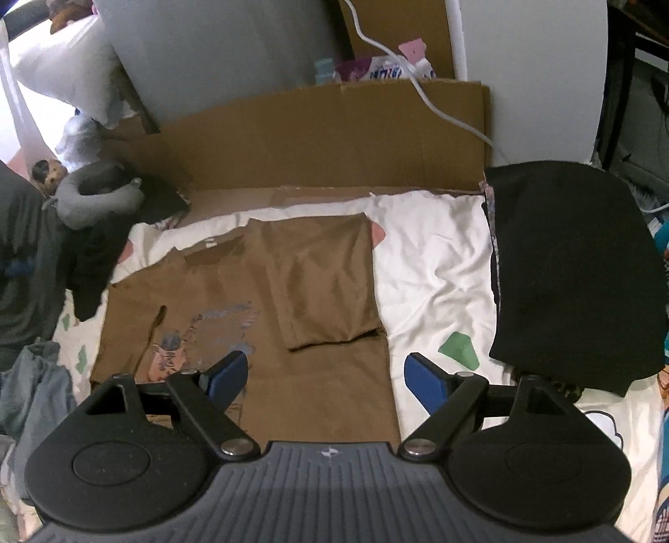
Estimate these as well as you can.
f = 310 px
Along the camera's viewing axis, the white bedsheet @ (435, 267) is 42.3 cm out.
The estimated depth of pixel (437, 39) from the camera is 52.6 cm.
Checking pixel (433, 348) against the grey neck pillow @ (96, 196), the farther from the camera turns out to be the grey neck pillow @ (96, 196).
